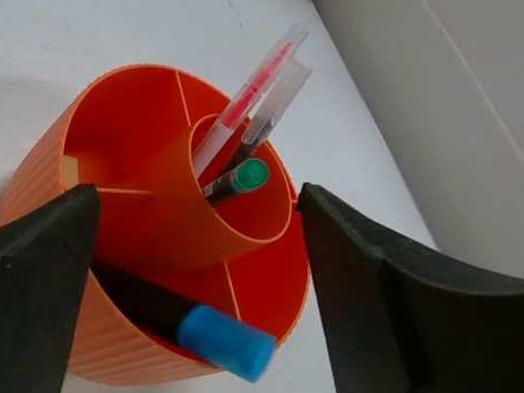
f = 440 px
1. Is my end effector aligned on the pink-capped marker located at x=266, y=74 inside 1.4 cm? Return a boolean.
false
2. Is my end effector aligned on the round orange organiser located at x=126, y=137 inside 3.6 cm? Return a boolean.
false
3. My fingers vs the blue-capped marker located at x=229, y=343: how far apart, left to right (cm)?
1.0 cm to the right
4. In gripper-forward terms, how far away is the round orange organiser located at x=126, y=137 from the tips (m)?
approximately 0.086 m
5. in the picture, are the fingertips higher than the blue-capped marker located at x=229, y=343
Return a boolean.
true
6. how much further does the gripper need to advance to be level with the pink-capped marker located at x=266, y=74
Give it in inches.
approximately 2.5 in
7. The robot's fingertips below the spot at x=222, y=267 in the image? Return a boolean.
false
